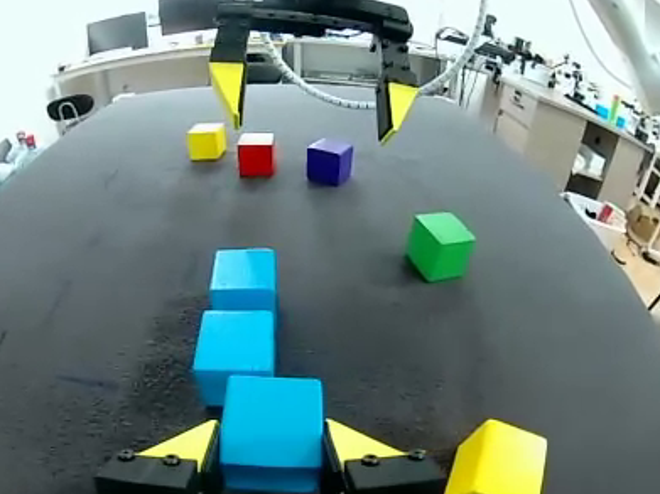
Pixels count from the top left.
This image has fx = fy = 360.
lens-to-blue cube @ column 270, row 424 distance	9 cm
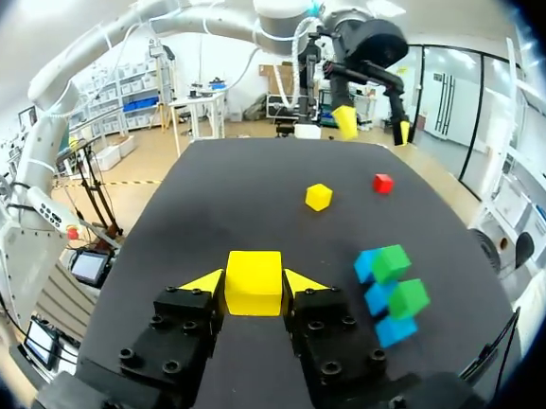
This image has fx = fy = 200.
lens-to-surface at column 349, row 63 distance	20 cm
